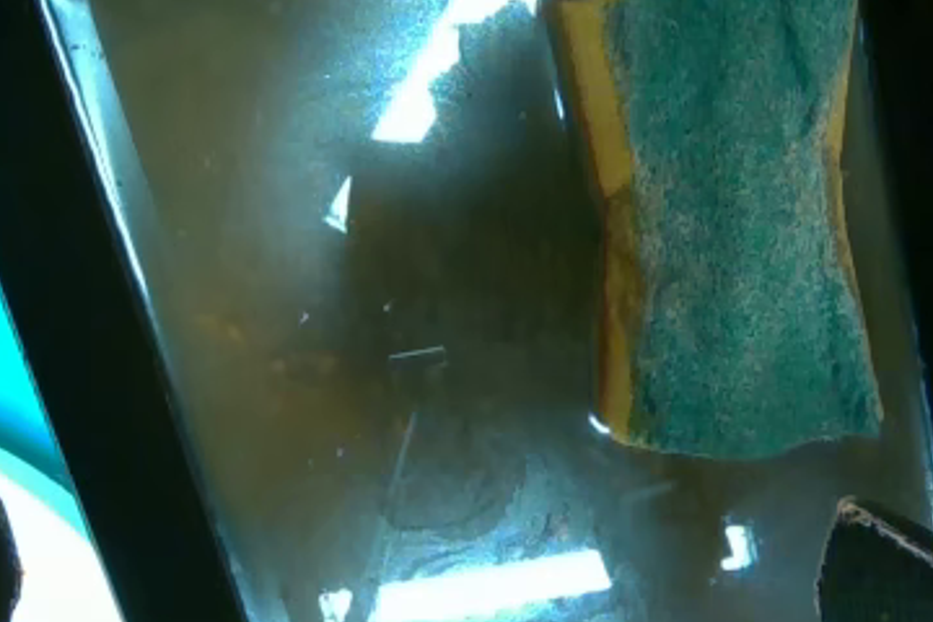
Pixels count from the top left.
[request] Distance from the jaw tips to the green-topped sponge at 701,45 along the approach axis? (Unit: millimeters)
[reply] 80mm
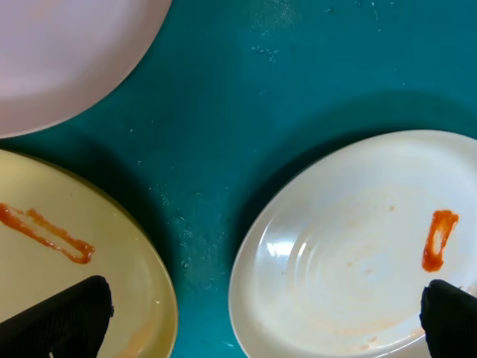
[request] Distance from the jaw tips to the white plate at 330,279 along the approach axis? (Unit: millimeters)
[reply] 84mm
